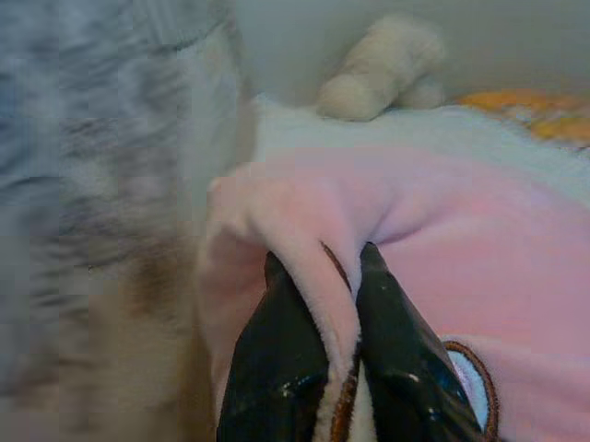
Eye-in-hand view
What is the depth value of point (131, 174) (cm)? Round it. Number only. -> 29
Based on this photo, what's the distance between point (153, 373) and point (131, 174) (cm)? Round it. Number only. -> 15
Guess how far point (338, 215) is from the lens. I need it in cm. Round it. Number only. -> 8
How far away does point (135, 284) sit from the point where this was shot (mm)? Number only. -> 262
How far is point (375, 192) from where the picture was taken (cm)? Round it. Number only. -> 11
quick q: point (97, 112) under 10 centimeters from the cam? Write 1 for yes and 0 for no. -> 0
